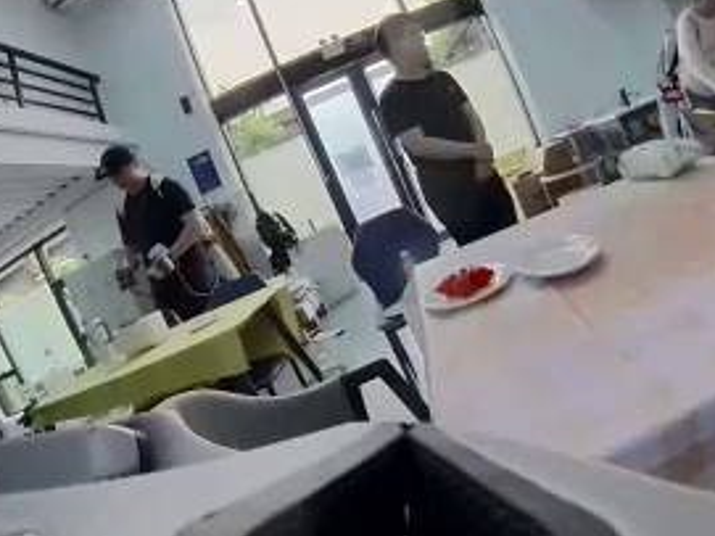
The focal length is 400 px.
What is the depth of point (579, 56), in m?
4.366
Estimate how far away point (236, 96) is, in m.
4.213
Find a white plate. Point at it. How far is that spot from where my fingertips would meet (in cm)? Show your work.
Where the fingertips would meet: pixel (385, 405), depth ≈ 10.7 cm
White plate: pixel (571, 254), depth ≈ 56.2 cm
Forward = object depth - fingertip depth = 56.2 - 10.7 = 45.5 cm
Right of the fingertips ≈ 24.5 cm
Down from the fingertips ≈ 0.1 cm
Straight-line distance = √(forward² + right² + down²) = √(45.5² + 24.5² + 0.1²) = 51.7 cm
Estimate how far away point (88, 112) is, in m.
3.681
